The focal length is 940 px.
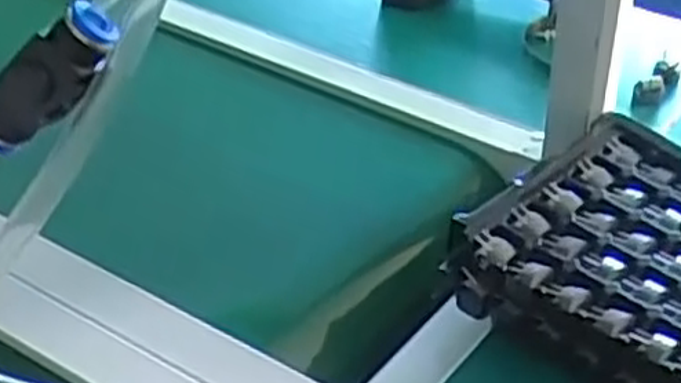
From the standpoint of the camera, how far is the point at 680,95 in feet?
2.909

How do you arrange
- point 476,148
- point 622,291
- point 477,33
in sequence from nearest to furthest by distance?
point 622,291 → point 476,148 → point 477,33

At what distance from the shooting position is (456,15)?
1.037 m

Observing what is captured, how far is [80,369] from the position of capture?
0.626m

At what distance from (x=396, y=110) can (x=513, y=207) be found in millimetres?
251

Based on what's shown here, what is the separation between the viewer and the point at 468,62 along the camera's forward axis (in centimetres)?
95.9

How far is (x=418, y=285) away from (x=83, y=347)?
0.847 ft

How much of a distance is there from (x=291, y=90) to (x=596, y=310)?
472 mm

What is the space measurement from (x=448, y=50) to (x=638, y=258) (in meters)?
0.418

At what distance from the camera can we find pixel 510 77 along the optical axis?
94.2cm

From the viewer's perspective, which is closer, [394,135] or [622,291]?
[622,291]

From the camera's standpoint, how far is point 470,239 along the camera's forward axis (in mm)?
642

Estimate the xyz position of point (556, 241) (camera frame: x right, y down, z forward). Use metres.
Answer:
(0.149, 0.034, 0.638)

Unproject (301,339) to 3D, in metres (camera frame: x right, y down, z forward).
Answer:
(-0.036, 0.139, 0.891)

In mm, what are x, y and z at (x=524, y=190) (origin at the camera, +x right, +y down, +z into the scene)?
(134, -1, 676)

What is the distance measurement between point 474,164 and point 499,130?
0.040m

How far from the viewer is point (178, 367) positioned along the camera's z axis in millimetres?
628

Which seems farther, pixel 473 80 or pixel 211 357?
pixel 473 80

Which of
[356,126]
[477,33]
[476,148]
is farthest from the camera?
[477,33]

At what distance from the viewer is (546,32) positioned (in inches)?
39.53

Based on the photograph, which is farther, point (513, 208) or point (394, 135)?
point (394, 135)

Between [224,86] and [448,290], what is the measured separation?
16.98 inches

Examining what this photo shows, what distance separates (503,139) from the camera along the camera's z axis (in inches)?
32.53
